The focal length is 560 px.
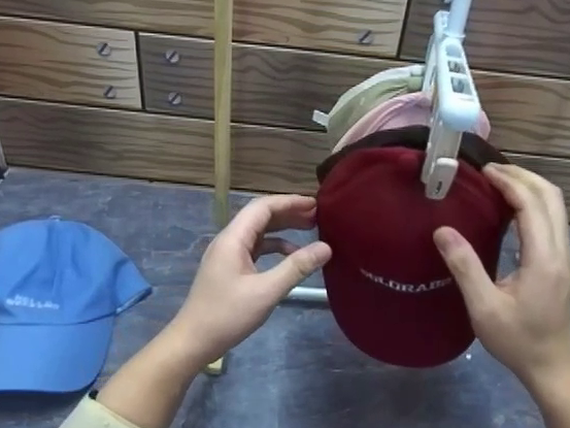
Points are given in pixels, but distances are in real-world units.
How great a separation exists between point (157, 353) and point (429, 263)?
0.218 meters

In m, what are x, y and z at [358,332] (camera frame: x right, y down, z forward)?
(0.071, 0.115, 0.545)

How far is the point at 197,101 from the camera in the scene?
0.813 meters

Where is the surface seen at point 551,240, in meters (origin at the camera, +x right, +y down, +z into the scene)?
(0.194, 0.019, 0.400)

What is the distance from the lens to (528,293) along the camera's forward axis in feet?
1.286

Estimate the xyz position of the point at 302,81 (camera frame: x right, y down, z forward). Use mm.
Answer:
(25, -183, 765)

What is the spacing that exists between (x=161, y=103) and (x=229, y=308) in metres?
0.474

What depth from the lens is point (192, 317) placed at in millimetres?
432

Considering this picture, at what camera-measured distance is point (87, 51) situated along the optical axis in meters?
0.777

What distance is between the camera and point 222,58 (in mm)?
495

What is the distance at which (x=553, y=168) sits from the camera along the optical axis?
0.840m

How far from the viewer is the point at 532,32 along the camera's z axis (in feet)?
2.307

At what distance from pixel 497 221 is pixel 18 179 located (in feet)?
2.299

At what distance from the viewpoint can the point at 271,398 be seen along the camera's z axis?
2.017ft

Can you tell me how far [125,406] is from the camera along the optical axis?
41.9cm
